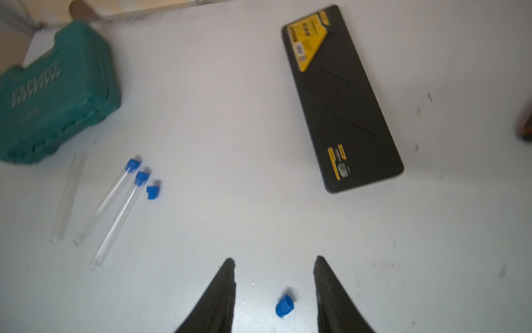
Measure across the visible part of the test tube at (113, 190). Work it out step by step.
Physical size ≈ 17.0 cm
Edge pixels: (75, 245), (136, 160)
Size in pixels = √((136 − 75)² + (245 − 160)²) = 105 px
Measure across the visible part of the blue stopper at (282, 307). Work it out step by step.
Physical size ≈ 2.4 cm
Edge pixels: (277, 314), (291, 299)
Size in pixels = √((291 − 277)² + (314 − 299)²) = 21 px
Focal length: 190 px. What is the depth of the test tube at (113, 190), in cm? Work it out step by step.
Depth = focal length × physical size / size in pixels = 190 × 17.0 / 105 = 30.8 cm
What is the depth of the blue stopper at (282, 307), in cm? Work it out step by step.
Depth = focal length × physical size / size in pixels = 190 × 2.4 / 21 = 21.7 cm
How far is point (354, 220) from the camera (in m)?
0.24
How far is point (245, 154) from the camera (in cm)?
29.2
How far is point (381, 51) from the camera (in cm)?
28.4
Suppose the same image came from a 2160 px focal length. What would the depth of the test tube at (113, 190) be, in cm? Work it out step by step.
Depth = focal length × physical size / size in pixels = 2160 × 17.0 / 105 = 349.7 cm
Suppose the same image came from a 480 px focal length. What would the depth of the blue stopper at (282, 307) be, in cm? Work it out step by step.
Depth = focal length × physical size / size in pixels = 480 × 2.4 / 21 = 54.9 cm
